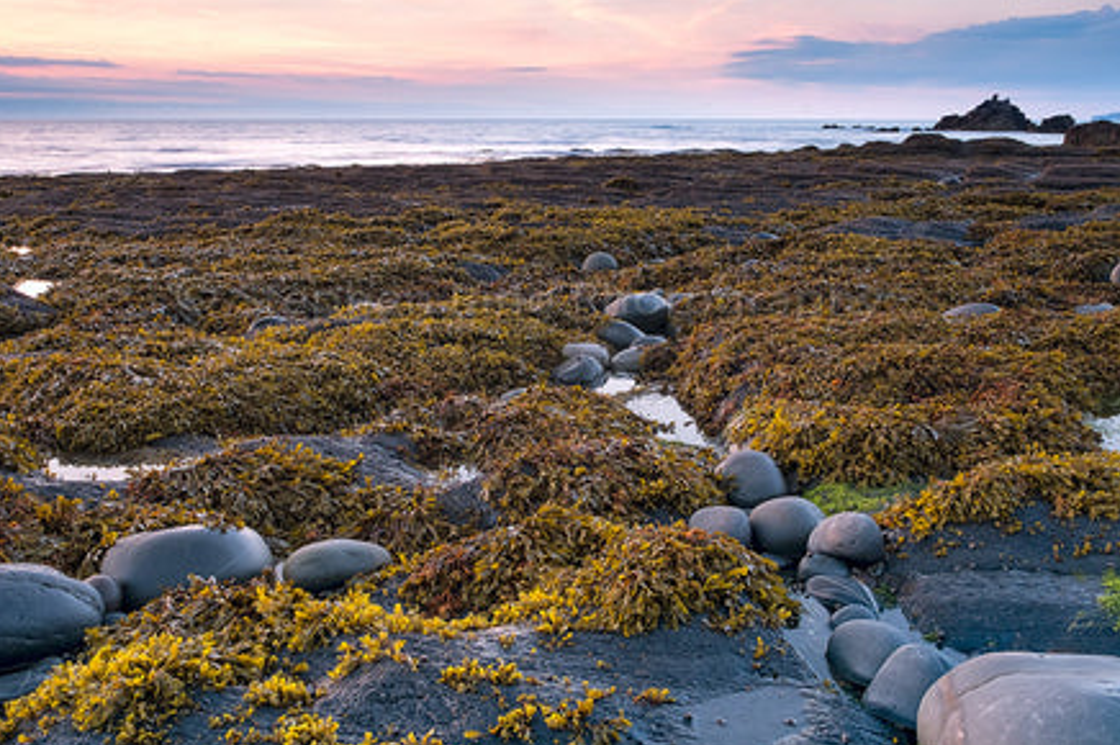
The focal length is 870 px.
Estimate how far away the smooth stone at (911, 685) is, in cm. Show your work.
Edges: (930, 644), (883, 720)
Actual size ~ 29.7 cm
Apparent size = sqrt((930 - 883)**2 + (720 - 644)**2) = 89 px
Distance = focal length * actual size / apparent size = 870 * 29.7 / 89 = 290.3 cm
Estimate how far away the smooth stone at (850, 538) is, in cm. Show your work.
Edges: (807, 541), (885, 541)
Actual size ~ 35.6 cm
Apparent size = 885 - 807 = 78 px
Distance = focal length * actual size / apparent size = 870 * 35.6 / 78 = 397.1 cm
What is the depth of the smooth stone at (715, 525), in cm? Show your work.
Edges: (688, 519), (751, 538)
Actual size ~ 31.6 cm
Apparent size = sqrt((751 - 688)**2 + (538 - 519)**2) = 66 px
Distance = focal length * actual size / apparent size = 870 * 31.6 / 66 = 416.5 cm
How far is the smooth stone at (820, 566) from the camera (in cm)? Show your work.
Edges: (796, 572), (849, 567)
Actual size ~ 23.6 cm
Apparent size = sqrt((849 - 796)**2 + (572 - 567)**2) = 53 px
Distance = focal length * actual size / apparent size = 870 * 23.6 / 53 = 387.4 cm
